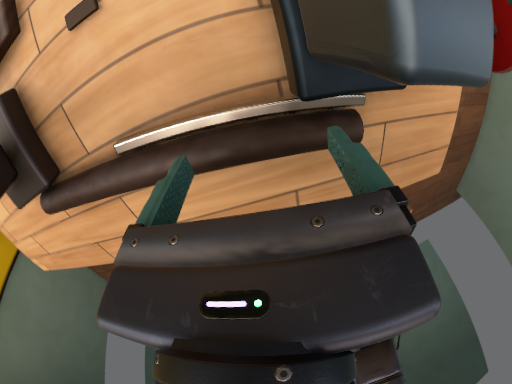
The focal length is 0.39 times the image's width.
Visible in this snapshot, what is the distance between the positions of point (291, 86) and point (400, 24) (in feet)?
0.46

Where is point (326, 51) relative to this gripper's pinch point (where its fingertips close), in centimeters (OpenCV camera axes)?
(4.5, -5.9, -4.9)

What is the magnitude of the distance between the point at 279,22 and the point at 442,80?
139 millimetres

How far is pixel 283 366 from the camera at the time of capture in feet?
0.09

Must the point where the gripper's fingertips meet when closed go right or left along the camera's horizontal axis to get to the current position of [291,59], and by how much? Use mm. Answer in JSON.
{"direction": "right", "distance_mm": 30}

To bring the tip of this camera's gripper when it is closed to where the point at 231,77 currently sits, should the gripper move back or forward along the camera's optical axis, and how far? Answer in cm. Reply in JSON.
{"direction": "forward", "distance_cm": 2.6}

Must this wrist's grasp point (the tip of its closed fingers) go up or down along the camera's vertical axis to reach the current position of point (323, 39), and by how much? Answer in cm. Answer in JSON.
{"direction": "up", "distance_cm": 6.6}

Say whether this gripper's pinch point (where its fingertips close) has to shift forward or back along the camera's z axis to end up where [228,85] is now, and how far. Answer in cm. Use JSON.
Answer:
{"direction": "forward", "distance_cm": 3.1}

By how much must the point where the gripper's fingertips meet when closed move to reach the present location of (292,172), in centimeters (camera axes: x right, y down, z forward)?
(4.9, 0.5, 11.7)

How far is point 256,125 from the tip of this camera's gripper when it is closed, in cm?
5.0

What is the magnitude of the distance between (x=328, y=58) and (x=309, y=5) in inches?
1.64

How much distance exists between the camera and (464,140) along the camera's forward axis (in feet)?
4.47

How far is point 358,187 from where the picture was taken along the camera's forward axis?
0.312ft

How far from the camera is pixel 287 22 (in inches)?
4.63

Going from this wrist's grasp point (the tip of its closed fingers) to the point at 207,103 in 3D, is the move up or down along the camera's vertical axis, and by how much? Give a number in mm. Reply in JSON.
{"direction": "up", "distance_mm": 61}

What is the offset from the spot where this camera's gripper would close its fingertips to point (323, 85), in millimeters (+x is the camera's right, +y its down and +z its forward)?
(61, -64, 5)

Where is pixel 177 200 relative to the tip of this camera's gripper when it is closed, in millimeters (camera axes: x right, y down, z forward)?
(-54, 37, -20)

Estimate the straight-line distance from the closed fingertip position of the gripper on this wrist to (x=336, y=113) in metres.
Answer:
0.11

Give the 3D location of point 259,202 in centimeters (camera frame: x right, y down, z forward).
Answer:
(0.5, 1.5, 29.4)

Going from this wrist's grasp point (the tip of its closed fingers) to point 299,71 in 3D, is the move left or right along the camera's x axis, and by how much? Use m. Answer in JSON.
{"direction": "right", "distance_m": 0.037}
